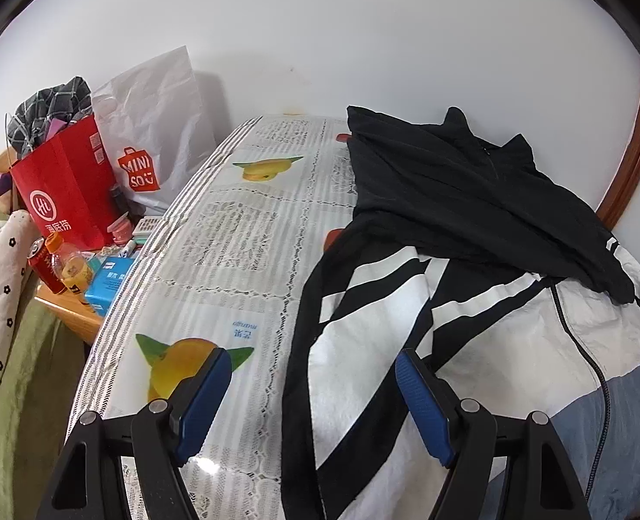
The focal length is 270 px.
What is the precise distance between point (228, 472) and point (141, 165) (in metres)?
0.512

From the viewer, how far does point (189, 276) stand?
0.654 feet

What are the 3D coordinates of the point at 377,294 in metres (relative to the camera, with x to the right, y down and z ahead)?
(0.040, 0.023, 0.182)

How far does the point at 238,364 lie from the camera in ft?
0.516

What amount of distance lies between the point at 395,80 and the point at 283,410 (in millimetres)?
515

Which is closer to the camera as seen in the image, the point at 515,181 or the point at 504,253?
the point at 504,253

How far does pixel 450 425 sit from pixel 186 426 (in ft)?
0.255

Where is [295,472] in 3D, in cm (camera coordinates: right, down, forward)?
(-1.2, 10.7, 10.4)

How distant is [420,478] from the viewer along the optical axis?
88 millimetres

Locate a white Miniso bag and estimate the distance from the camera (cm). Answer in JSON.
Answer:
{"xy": [153, 142], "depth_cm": 37.2}

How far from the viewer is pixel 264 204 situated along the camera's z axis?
266 millimetres

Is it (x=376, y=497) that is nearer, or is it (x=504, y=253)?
(x=376, y=497)

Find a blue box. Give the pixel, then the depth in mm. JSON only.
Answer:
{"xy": [110, 285], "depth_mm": 314}

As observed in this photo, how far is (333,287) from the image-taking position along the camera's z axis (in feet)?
0.592

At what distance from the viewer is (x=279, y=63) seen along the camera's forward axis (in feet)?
1.285

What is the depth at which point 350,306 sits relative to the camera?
17.1 cm

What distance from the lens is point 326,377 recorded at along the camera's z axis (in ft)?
0.424

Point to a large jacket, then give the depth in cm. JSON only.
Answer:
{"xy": [470, 259], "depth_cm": 22.5}

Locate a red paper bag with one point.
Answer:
(71, 189)

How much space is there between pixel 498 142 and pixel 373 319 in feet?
1.709

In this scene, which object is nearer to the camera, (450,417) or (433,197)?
(450,417)
